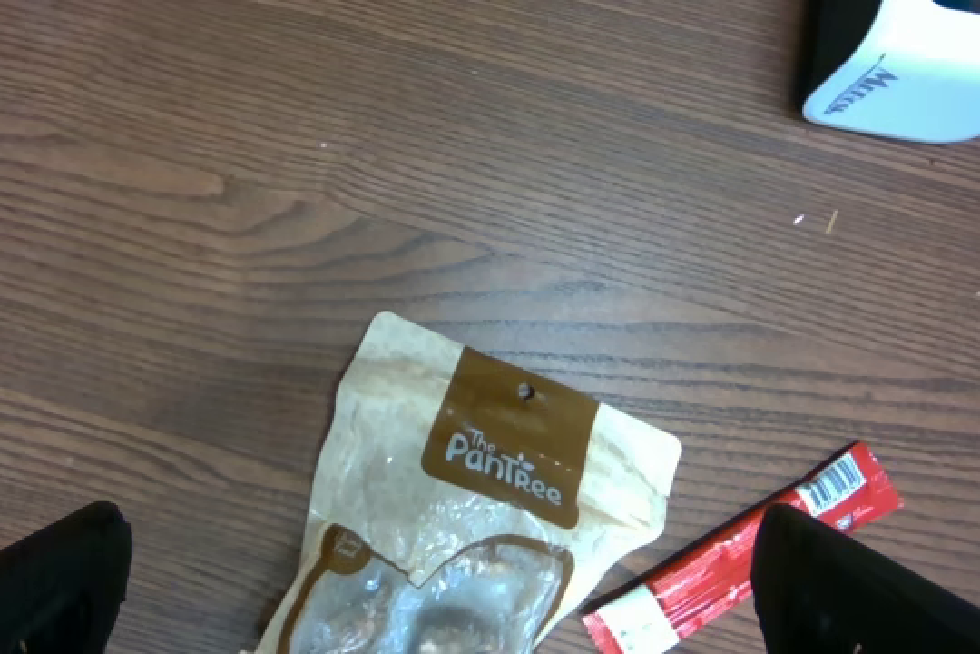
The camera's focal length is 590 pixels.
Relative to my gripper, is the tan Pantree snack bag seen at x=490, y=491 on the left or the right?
Right
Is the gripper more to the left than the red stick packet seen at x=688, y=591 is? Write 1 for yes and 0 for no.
1
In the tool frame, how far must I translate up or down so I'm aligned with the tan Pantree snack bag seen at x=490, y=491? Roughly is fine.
10 cm down
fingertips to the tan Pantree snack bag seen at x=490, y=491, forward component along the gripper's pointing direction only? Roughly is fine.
Around 12 cm
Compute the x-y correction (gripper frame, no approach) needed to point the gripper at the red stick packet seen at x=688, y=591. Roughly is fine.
12 cm right, 15 cm down
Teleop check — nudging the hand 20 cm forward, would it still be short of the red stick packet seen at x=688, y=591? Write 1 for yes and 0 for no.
0
